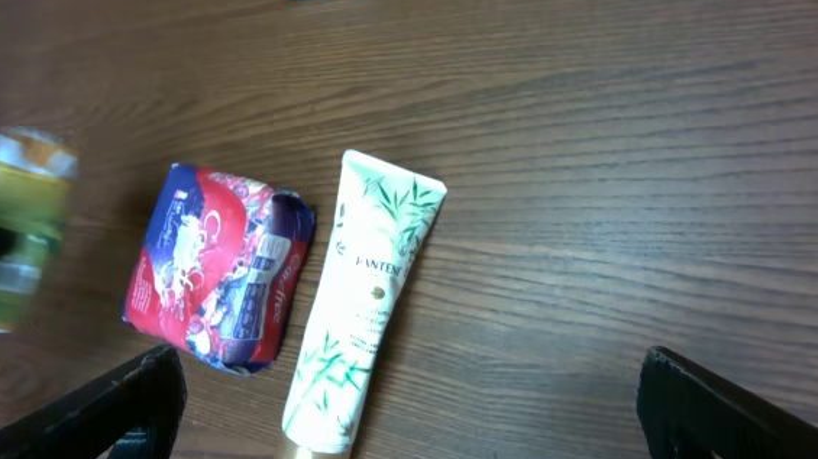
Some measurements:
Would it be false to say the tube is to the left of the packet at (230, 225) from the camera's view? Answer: yes
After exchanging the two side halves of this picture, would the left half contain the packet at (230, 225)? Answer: no
